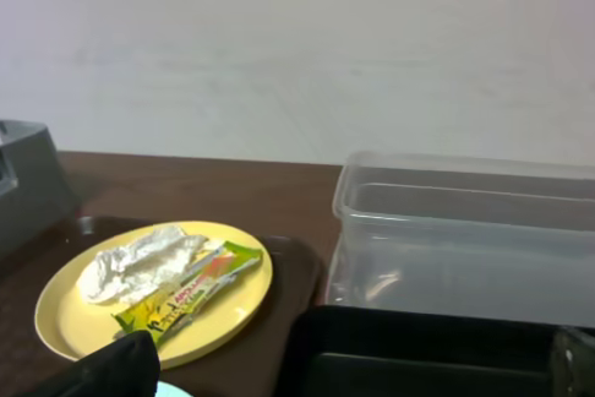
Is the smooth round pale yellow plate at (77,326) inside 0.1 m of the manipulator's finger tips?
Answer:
No
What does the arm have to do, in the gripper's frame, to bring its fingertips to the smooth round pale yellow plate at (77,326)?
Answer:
0.211 m to the left / 0.134 m down / 0.172 m forward
